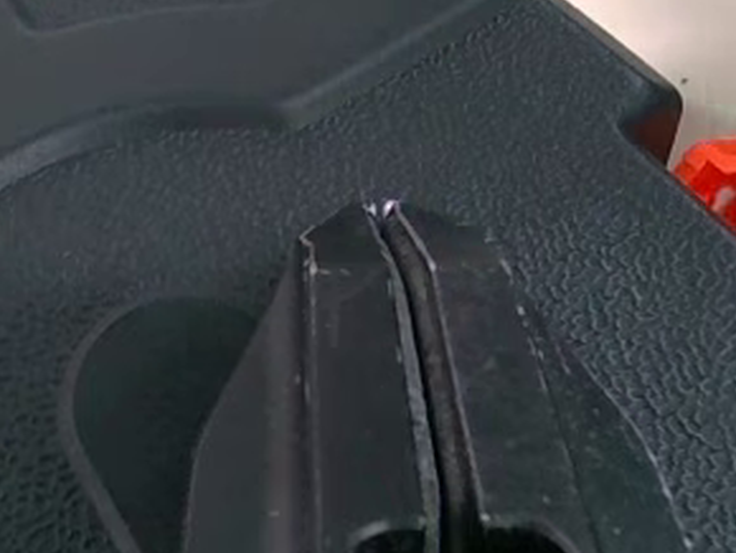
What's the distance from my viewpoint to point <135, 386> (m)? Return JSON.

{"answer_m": 0.096}

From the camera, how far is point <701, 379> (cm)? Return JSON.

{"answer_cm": 10.0}

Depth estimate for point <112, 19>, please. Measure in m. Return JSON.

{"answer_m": 0.121}

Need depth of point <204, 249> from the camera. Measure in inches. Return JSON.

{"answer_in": 4.2}

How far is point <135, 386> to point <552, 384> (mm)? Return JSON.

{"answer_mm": 43}

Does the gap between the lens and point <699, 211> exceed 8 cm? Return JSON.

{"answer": true}

